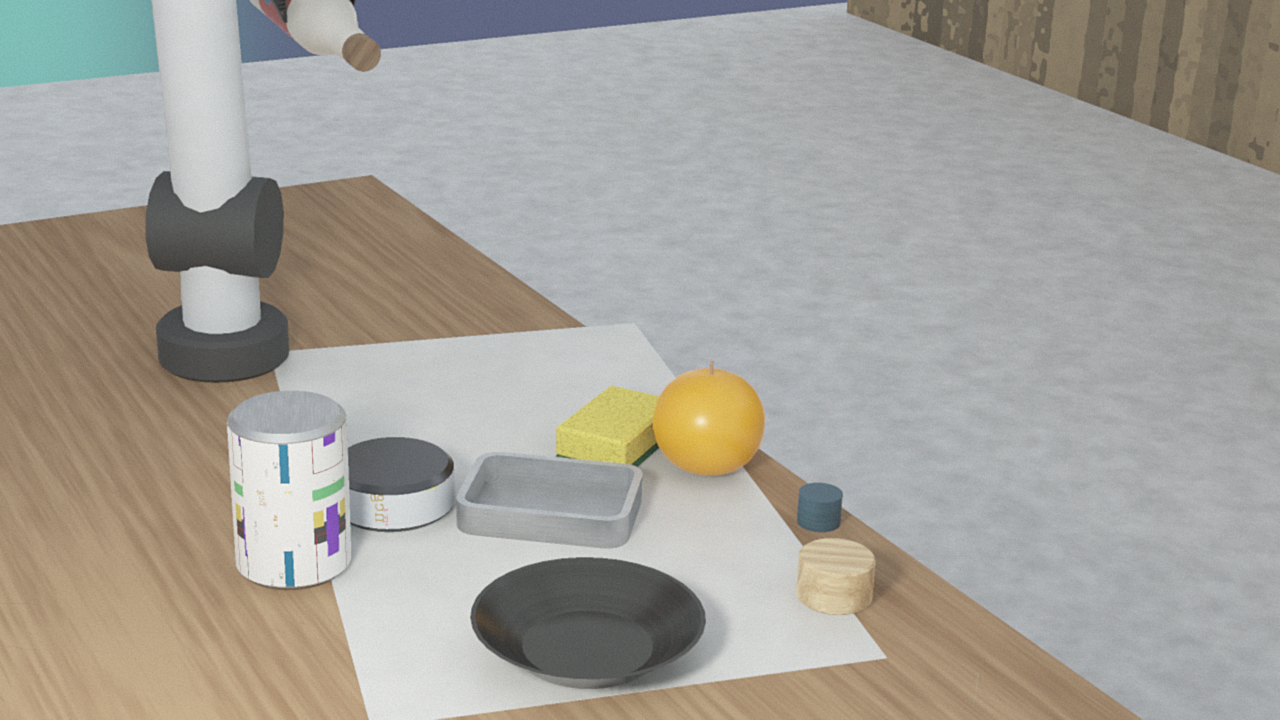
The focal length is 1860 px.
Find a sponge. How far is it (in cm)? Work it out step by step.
Position in the image: (610, 428)
Opposite edges: (567, 419), (653, 429)
Apparent span = √((653 − 567)² + (429 − 419)²) = 87 px
Real span ≈ 6.4 cm
Distance = focal length × real span / apparent span = 1860 × 6.4 / 87 = 136.8 cm
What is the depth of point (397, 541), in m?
1.25
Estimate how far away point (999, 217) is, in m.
4.58
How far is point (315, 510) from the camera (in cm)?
116.3
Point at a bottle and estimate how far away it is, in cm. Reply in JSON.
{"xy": [326, 30], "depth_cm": 166.2}
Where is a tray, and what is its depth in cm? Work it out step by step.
Position in the image: (550, 500)
Opposite edges: (459, 490), (639, 508)
Apparent span = √((639 − 459)² + (508 − 490)²) = 181 px
Real span ≈ 12.5 cm
Distance = focal length × real span / apparent span = 1860 × 12.5 / 181 = 128.5 cm
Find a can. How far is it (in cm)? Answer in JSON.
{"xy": [399, 484], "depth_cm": 124.7}
